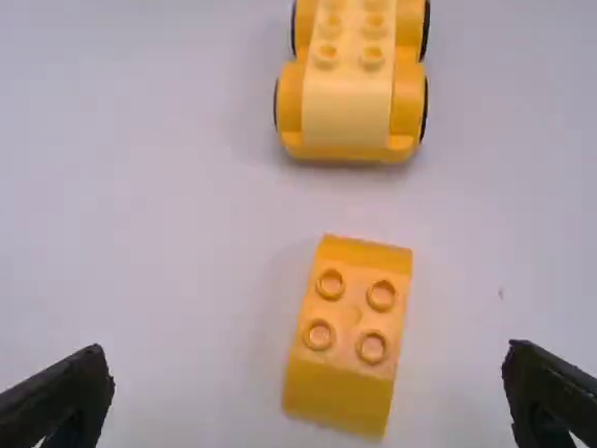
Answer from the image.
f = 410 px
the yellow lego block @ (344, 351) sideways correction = Right: 0.010 meters.
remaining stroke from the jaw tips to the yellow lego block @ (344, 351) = 0.016 meters.
